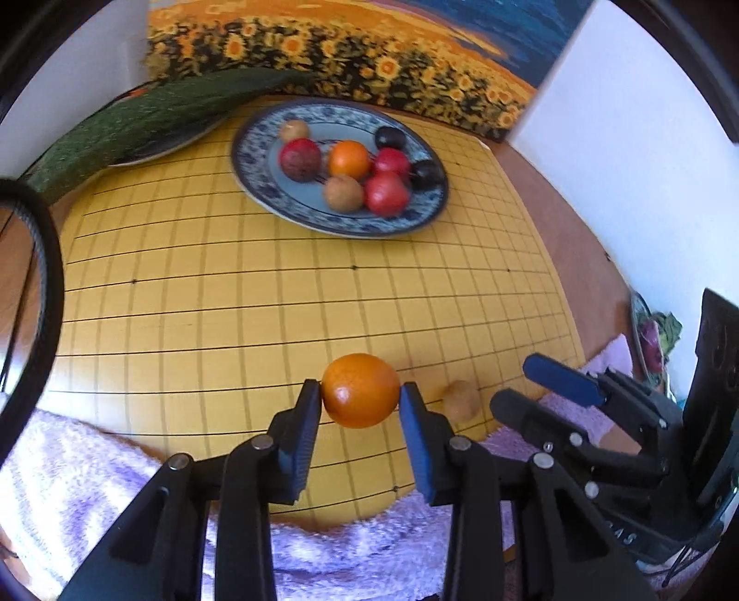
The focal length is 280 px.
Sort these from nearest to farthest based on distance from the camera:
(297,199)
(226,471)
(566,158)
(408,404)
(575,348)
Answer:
(226,471)
(408,404)
(297,199)
(575,348)
(566,158)

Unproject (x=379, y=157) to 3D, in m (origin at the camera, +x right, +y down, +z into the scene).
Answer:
(0.016, -0.115, 0.182)

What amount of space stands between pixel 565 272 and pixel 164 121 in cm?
41.7

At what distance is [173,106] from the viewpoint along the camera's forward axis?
0.133 m

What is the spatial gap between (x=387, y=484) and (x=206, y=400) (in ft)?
0.347

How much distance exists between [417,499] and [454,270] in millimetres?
157

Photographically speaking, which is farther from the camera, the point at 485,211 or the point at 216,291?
the point at 485,211

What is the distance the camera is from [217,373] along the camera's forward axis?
131 mm

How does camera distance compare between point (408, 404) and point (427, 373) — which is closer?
point (408, 404)

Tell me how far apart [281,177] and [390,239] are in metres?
0.092

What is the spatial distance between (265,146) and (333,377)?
0.188 metres

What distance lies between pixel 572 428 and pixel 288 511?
14.1cm

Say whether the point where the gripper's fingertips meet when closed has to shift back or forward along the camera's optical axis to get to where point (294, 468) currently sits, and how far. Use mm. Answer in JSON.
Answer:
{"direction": "back", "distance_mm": 59}

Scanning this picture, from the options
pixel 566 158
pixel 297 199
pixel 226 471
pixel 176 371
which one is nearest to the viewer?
pixel 226 471

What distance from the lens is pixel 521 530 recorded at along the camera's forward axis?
0.168 feet

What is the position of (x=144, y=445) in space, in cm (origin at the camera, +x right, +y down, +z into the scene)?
(-11.1, 6.8, 10.4)

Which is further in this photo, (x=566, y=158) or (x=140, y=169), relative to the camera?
(x=566, y=158)

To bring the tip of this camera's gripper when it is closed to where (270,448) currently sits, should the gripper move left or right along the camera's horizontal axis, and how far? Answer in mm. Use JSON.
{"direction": "left", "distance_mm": 26}

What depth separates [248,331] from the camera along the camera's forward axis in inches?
5.68

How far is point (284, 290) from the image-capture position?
0.158 metres

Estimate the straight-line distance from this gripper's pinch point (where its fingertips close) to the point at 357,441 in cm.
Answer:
3.3

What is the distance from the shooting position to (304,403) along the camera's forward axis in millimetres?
100

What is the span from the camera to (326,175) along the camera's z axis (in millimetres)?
194

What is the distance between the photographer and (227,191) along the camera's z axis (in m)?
0.172

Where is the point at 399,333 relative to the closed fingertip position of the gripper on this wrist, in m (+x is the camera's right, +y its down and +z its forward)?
(0.025, -0.024, 0.038)

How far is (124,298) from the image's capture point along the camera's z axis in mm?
127

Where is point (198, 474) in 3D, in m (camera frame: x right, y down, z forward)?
(-0.048, 0.048, 0.066)
